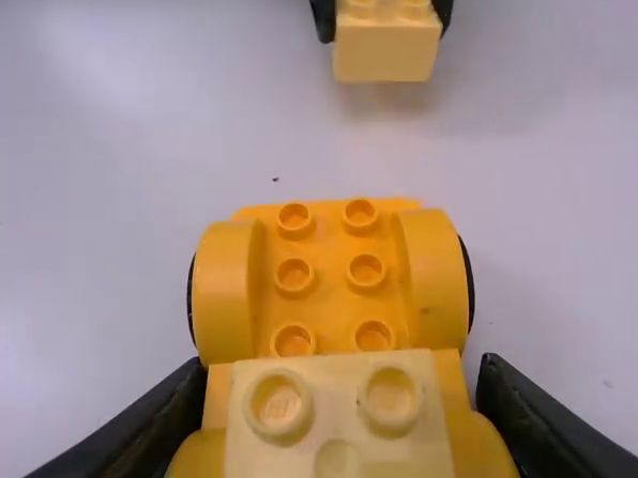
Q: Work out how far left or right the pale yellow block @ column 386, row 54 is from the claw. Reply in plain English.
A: Something like 1.3 cm right.
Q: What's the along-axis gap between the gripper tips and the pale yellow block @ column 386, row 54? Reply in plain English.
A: The pale yellow block @ column 386, row 54 is 7.3 cm ahead.
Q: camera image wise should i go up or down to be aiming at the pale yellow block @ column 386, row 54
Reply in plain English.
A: Go up to aim at the pale yellow block @ column 386, row 54.
